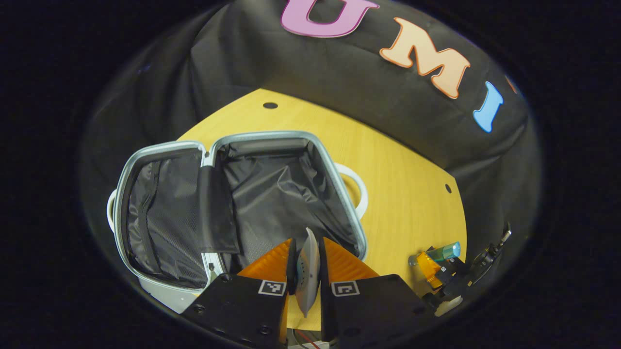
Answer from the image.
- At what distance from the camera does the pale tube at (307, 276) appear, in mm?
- 79 mm.
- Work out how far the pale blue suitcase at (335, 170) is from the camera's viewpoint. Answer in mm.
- 280 mm.
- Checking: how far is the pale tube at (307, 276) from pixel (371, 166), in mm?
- 401 mm.
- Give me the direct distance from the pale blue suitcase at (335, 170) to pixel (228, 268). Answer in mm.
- 256 mm.
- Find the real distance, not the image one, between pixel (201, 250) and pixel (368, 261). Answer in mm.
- 303 mm.
